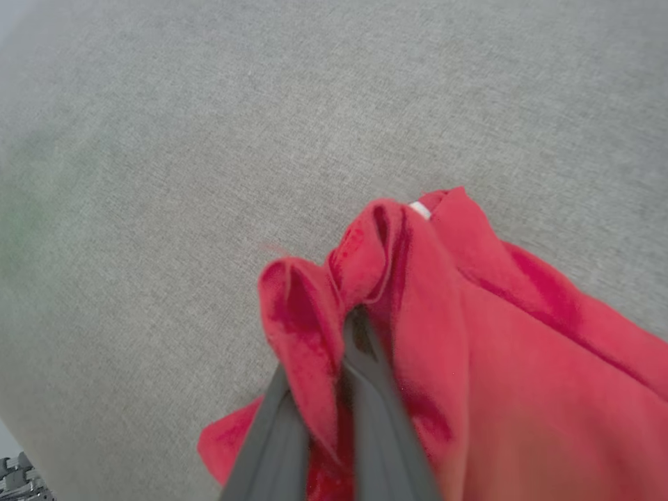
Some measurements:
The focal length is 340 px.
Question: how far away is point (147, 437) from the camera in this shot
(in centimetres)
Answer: 18 centimetres.

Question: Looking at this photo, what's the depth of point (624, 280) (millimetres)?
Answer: 146 millimetres.

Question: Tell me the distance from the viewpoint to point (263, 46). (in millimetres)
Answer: 238 millimetres.

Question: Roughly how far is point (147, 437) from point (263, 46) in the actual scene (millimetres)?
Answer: 256 millimetres.

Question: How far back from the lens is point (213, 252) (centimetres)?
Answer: 19 centimetres.

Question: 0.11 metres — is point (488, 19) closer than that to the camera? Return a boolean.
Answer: False

